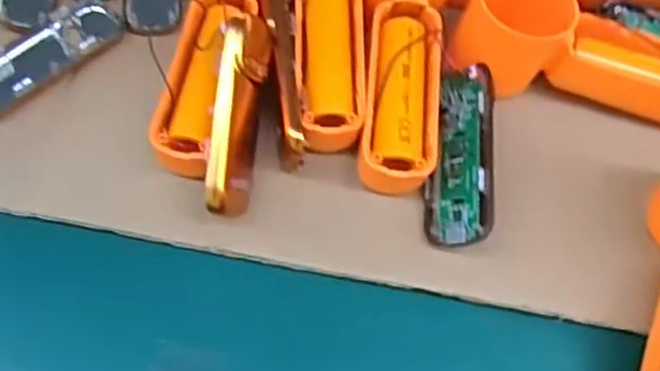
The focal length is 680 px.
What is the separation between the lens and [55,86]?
31.2 centimetres

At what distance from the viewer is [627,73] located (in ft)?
1.057

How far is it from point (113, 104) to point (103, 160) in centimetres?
2.8

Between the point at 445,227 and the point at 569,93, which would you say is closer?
the point at 445,227

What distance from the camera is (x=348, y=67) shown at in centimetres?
30.6

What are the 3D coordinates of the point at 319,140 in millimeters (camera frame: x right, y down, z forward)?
(-5, -19, 288)

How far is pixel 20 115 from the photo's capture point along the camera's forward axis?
11.89 inches

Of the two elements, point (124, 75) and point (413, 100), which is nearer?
point (413, 100)

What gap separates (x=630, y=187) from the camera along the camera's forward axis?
0.323 m

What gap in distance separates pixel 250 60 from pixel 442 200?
100 millimetres

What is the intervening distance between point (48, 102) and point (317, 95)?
128 millimetres

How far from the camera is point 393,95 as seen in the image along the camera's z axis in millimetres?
298

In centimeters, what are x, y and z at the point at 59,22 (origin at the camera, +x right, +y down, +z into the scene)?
(-13.2, -8.0, 32.2)

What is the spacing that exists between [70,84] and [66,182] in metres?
0.047

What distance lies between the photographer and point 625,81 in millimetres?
323

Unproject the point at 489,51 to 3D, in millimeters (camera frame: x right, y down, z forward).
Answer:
(72, -62, 323)

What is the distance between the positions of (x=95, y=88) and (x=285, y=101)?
10.2cm

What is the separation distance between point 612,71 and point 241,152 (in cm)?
17.2

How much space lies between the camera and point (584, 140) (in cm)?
32.8

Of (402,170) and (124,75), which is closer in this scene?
(402,170)

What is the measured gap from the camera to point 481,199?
288 mm
